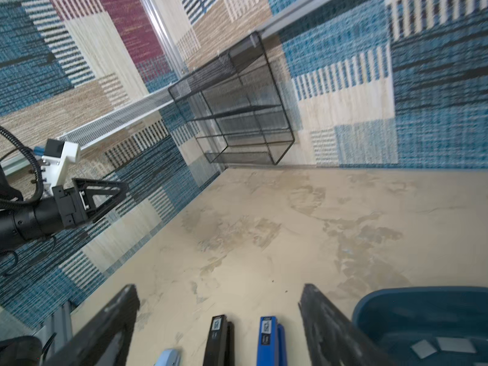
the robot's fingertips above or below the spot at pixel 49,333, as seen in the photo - above
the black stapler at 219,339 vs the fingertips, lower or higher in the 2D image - lower
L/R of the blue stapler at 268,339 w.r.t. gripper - right
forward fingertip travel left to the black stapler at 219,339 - 0.113 meters
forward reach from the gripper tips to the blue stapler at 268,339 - 0.097 meters
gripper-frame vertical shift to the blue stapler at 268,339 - 0.218 meters down
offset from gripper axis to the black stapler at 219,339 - 0.003 meters to the right; 0.247 meters down
